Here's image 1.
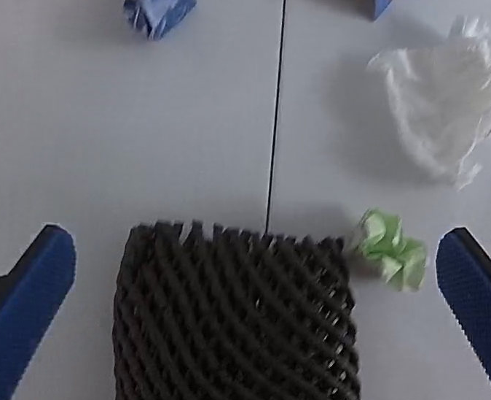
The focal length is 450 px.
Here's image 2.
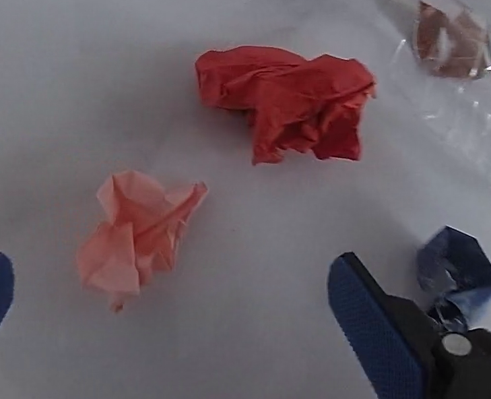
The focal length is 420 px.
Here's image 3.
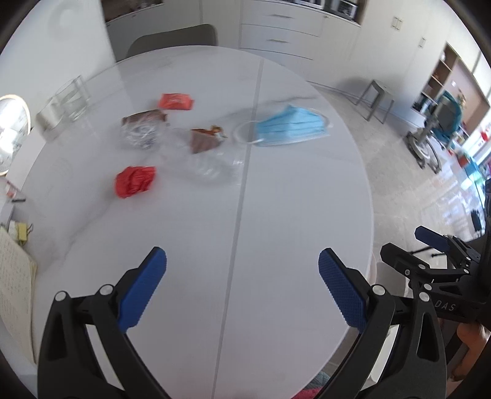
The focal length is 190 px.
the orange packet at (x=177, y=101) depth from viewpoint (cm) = 36.6
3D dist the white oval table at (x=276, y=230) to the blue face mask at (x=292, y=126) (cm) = 19.4
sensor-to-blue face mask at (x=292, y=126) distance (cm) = 32.4
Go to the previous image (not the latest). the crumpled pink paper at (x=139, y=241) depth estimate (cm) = 14.3
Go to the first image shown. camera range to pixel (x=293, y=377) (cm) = 18.2
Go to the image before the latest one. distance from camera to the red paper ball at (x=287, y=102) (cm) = 14.8
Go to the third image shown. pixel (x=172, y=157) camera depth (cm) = 31.9
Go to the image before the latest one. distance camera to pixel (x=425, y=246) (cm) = 18.8
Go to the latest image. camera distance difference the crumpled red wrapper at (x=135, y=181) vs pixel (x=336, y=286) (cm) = 17.4
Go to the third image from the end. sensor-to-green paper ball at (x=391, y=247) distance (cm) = 20.4
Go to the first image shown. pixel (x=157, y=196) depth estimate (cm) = 22.3
